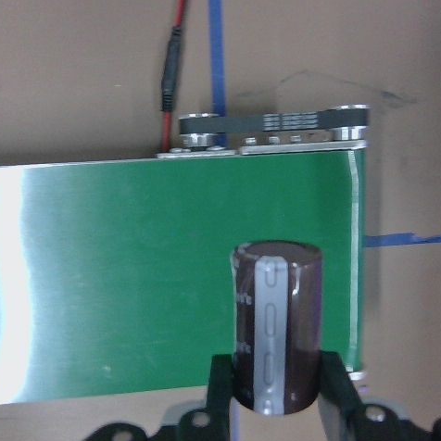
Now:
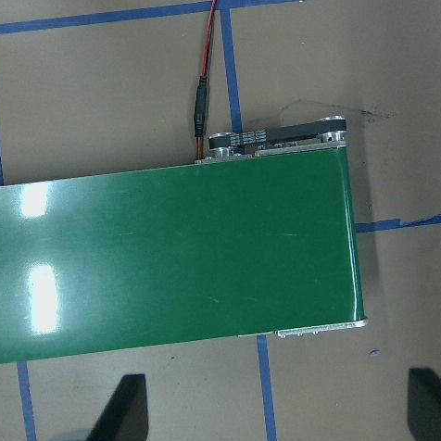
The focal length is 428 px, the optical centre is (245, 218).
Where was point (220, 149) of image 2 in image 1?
[195, 136]
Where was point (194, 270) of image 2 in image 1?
[150, 301]
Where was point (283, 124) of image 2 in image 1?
[281, 102]
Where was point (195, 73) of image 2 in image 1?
[167, 22]
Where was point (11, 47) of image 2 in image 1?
out of view
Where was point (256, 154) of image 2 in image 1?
[243, 151]
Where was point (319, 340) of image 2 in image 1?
hidden
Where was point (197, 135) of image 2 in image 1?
[164, 110]
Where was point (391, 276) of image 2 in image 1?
[395, 301]
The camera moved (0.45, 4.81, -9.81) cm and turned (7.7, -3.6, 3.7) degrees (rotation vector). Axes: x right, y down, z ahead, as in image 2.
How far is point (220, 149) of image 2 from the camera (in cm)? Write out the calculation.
Same point in image 1: (195, 136)
Lens distortion: small
Corrected for the turn = (195, 136) rotated by (-7.7, 3.6, -3.7) degrees = (219, 197)
Parallax in y = 197 - 149 = 48 px
Pixels from centre = 197 - 218 = -21 px
Depth = (focal length · move down - pixels from centre · move ahead) / parallax = (428 · 4.81 - (-21) · (-9.81)) / 48 = (2058.68 - 206.01) / 48 = 1852.67 / 48 = 38.6 cm
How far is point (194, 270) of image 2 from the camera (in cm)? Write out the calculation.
Same point in image 1: (150, 301)
Lens distortion: small
Corrected for the turn = (150, 301) rotated by (-7.7, 3.6, -3.7) degrees = (182, 367)
Parallax in y = 367 - 270 = 97 px
Pixels from centre = 367 - 218 = 149 px
Depth = (focal length · move down - pixels from centre · move ahead) / parallax = (428 · 4.81 - 149 · (-9.81)) / 97 = (2058.68 - (-1461.69)) / 97 = 3520.37 / 97 = 36.3 cm
